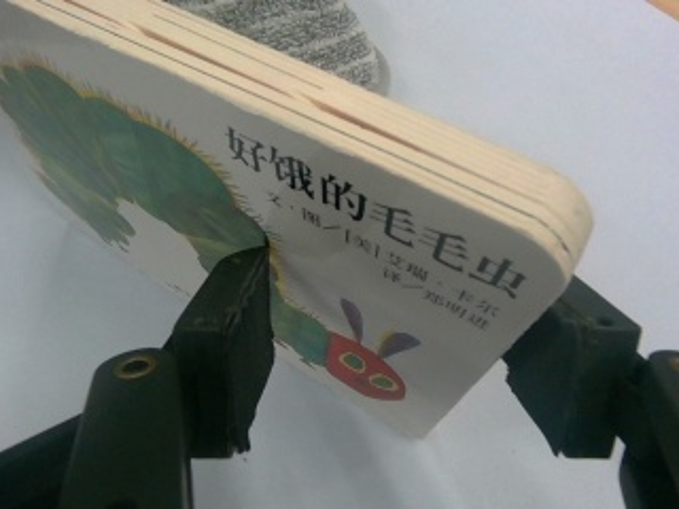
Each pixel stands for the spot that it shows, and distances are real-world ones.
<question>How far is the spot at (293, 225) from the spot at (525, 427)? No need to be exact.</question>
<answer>132 mm</answer>
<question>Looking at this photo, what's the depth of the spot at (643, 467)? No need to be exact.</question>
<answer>64 mm</answer>
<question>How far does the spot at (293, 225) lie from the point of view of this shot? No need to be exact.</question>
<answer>78 mm</answer>
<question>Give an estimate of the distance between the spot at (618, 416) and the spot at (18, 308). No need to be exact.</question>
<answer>213 mm</answer>
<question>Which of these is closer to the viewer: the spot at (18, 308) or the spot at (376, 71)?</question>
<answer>The spot at (18, 308)</answer>
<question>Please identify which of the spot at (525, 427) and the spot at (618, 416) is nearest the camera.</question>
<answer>The spot at (618, 416)</answer>
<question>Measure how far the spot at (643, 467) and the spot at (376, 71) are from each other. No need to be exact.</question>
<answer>218 mm</answer>
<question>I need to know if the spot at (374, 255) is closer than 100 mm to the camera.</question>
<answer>Yes</answer>
